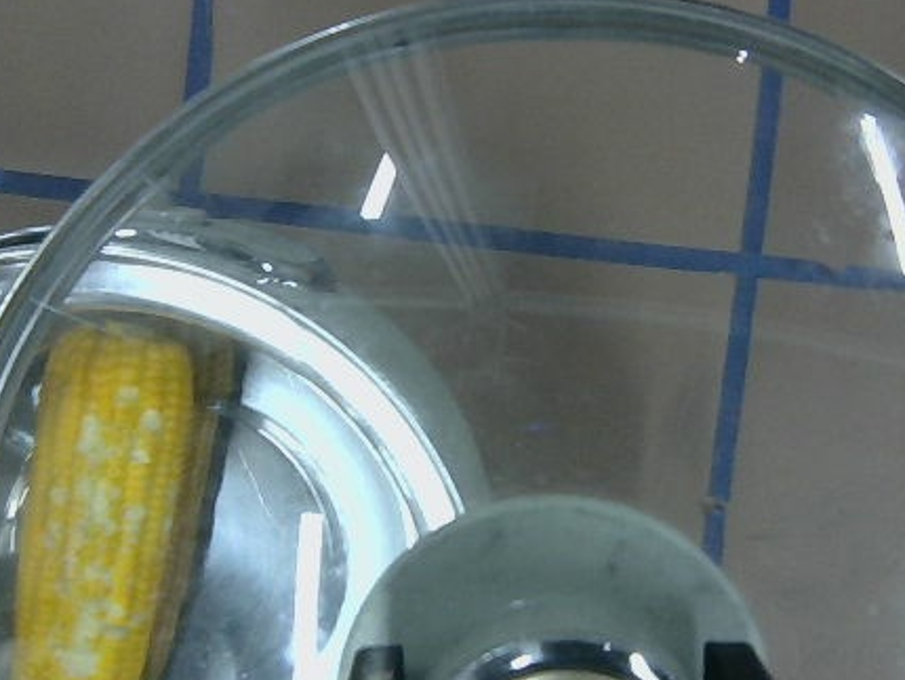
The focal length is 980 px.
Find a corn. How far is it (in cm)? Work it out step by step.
Position in the image: (108, 491)
Edge pixels: (20, 552), (172, 573)
Apparent size = sqrt((172 - 20)^2 + (573 - 552)^2) = 153 px
Actual size: about 5.0 cm
Depth = focal length * actual size / apparent size = 980 * 5.0 / 153 = 32.0 cm
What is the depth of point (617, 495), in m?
0.43
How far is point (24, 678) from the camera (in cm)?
33.1
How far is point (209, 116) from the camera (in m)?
0.19
